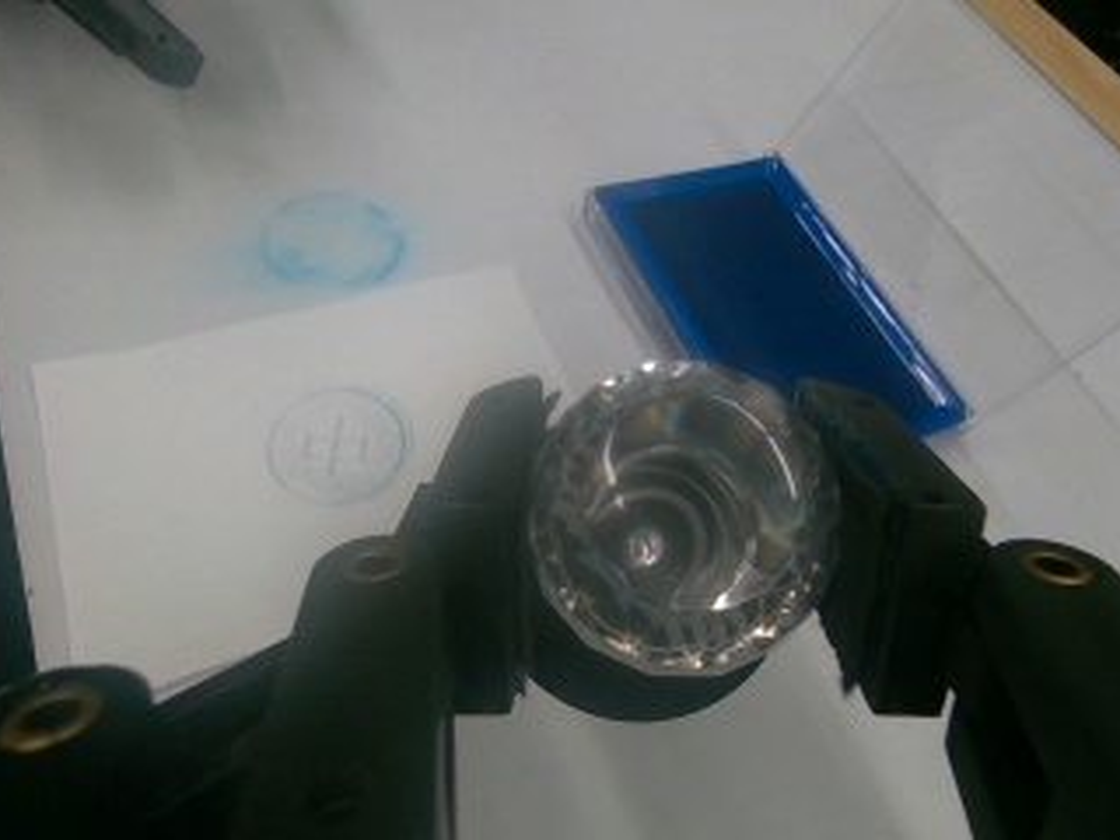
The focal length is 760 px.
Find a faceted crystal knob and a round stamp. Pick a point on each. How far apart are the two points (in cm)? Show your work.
Faceted crystal knob: at (684, 495), depth ≈ 8.7 cm
Round stamp: at (337, 435), depth ≈ 22.9 cm
Difference in the image plane ≈ 9.0 cm
Depth difference = 22.9 − 8.7 = 14.2 cm
Distance = √(difference in the image plane² + depth difference²) = √(9.0² + 14.2²) = 16.8 cm
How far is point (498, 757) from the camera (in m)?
0.191
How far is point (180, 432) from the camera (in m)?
0.221
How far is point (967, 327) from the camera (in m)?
0.303
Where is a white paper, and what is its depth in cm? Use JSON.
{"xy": [246, 442], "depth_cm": 22.3}
